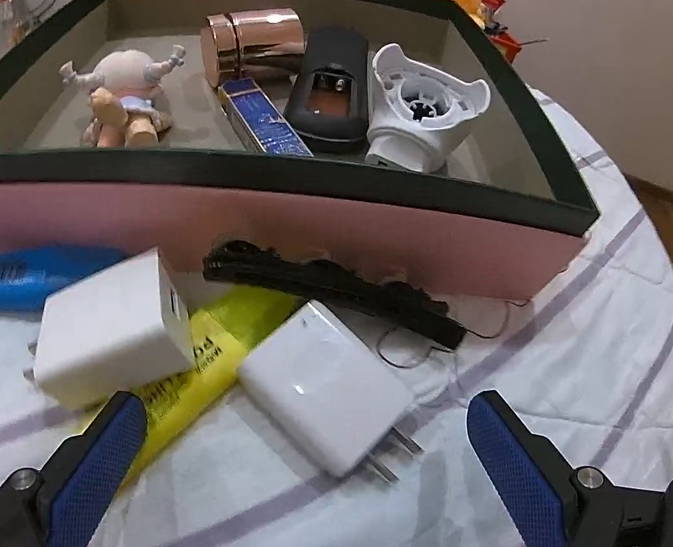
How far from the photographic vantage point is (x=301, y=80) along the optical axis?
20.4 cm

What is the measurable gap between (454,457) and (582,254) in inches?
5.57

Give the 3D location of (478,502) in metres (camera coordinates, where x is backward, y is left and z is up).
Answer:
(-0.114, -0.051, -0.079)

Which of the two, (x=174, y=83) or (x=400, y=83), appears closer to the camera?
(x=400, y=83)

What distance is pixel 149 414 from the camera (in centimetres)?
10.6

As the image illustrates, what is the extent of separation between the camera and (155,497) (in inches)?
3.89

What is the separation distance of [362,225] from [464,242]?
38mm

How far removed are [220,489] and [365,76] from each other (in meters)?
0.231

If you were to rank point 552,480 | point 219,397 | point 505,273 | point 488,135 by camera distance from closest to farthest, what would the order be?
point 552,480
point 219,397
point 505,273
point 488,135

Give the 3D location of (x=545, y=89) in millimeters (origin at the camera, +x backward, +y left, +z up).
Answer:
(-1183, -777, 669)

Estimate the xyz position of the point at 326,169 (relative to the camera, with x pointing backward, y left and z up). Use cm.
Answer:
(-11.0, 0.2, 3.0)

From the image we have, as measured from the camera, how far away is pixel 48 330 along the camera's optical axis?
10.2 centimetres

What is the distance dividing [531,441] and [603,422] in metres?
0.096

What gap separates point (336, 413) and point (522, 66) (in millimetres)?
1398

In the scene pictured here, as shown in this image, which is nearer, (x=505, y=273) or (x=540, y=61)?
(x=505, y=273)

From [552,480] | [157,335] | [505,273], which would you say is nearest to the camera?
[552,480]

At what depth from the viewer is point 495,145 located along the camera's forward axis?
0.659 ft

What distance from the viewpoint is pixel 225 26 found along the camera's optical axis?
181 millimetres

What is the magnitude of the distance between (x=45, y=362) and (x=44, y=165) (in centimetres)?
6.3

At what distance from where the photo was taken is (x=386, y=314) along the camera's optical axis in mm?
139

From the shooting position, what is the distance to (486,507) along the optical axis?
113 mm

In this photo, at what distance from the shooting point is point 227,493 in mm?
105

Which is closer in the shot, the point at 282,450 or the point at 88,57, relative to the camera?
the point at 282,450
